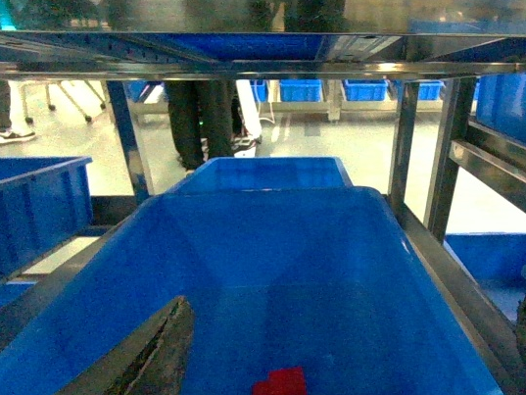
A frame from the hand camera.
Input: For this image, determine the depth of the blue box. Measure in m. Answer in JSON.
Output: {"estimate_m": 0.32}
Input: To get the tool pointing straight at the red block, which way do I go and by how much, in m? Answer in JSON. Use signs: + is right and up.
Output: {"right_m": -0.05, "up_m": -0.29}
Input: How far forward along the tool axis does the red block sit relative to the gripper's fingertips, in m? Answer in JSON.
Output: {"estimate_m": 0.19}
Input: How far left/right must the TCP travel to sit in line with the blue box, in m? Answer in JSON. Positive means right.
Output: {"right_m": 0.08}
